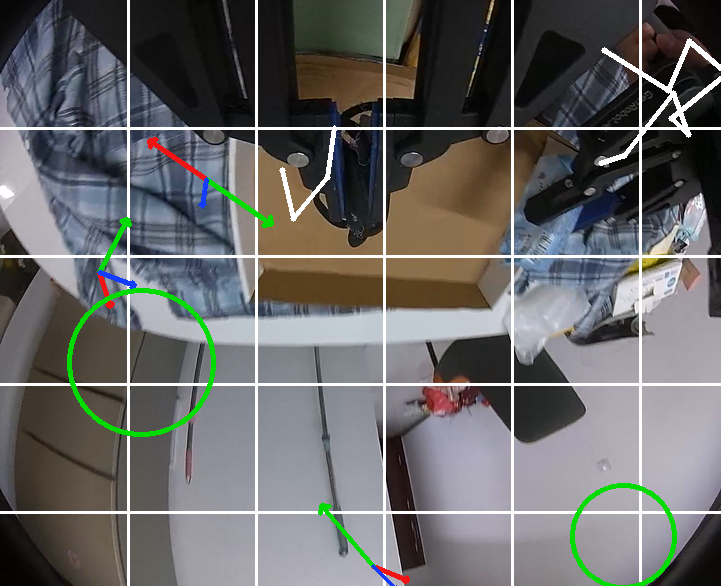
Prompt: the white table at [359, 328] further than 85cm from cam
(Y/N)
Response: N

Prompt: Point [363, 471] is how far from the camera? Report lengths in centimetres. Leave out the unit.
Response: 100.9

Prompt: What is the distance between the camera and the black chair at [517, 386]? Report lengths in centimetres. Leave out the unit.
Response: 76.1

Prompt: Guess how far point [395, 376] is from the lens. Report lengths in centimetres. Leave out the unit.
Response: 217.4

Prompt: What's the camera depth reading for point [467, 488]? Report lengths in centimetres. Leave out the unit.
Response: 207.5

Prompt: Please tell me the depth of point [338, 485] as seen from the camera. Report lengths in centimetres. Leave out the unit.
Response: 93.8

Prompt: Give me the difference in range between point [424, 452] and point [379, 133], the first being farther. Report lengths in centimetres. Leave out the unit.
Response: 290.0

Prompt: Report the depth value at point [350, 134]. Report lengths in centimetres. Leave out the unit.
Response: 9.5

